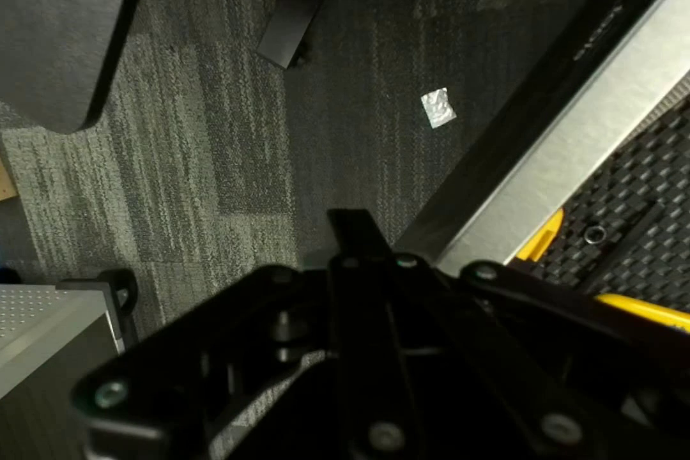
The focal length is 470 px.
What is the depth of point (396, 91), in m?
0.861
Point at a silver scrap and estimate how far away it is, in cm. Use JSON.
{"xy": [438, 108], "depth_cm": 85.4}
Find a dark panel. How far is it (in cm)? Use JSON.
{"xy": [20, 58], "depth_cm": 24.9}
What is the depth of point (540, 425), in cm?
7.1
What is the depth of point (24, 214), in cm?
120.1
